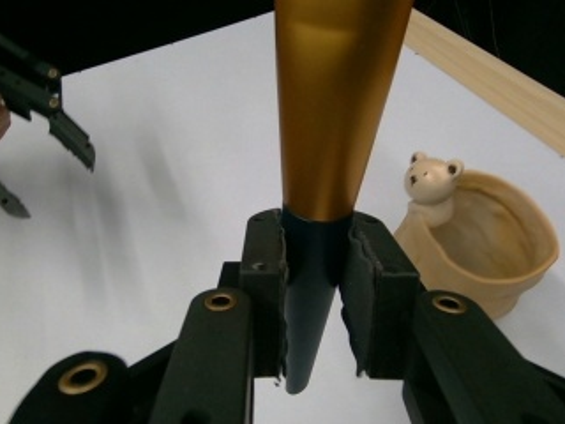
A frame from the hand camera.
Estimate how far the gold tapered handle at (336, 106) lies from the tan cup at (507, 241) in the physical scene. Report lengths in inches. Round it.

9 inches.

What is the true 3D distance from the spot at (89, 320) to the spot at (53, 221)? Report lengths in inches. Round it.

5 inches.

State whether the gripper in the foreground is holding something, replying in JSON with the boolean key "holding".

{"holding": true}

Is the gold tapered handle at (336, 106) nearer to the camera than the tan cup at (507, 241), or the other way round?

The gold tapered handle.

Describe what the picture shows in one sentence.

A black gripper holds a gold and dark tapered object above a white surface, with a tan bear-decorated container on the right and part of another dark gripper on the left.

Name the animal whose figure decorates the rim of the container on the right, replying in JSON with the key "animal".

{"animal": "bear"}

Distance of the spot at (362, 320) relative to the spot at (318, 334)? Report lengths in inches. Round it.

2 inches.

